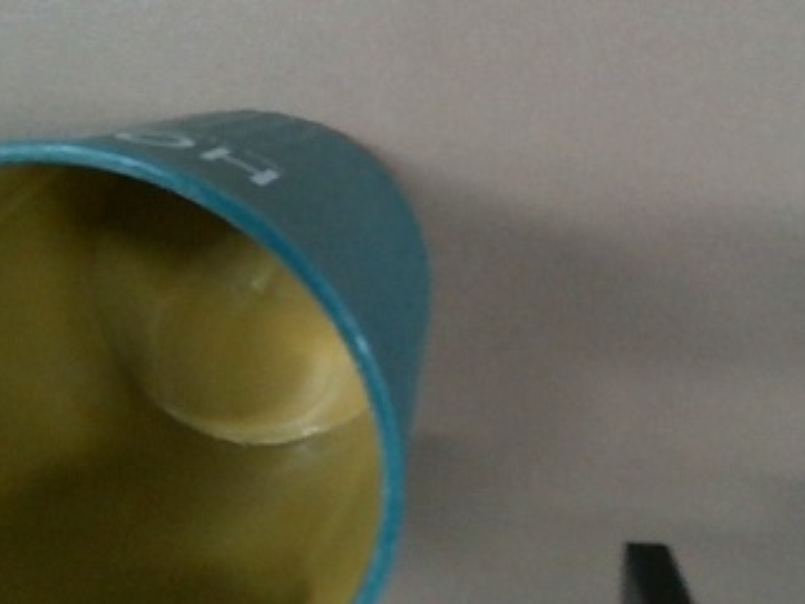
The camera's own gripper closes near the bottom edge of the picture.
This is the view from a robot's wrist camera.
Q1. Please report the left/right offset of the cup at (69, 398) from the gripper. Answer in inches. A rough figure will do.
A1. Roughly 3 inches to the left for the cup at (69, 398).

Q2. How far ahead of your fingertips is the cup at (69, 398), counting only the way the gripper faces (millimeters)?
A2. 37 millimeters.

